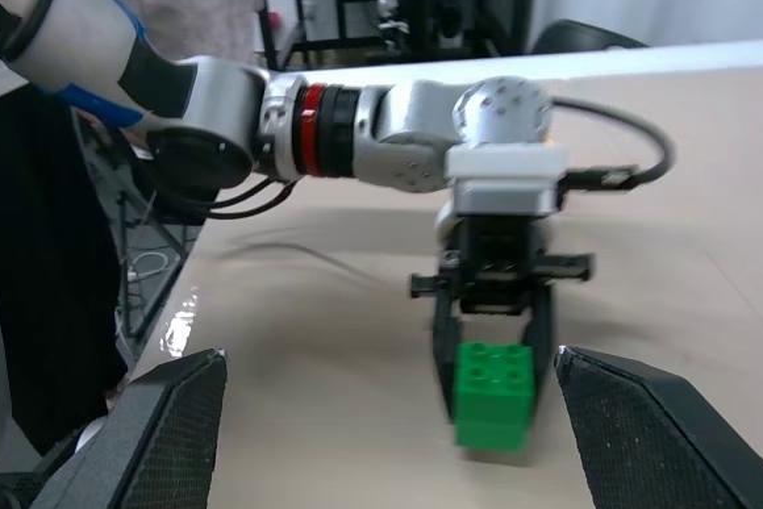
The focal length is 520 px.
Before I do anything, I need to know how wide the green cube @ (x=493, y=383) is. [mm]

My estimate is 33 millimeters.

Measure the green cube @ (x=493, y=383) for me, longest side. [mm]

Maybe 47 millimeters.

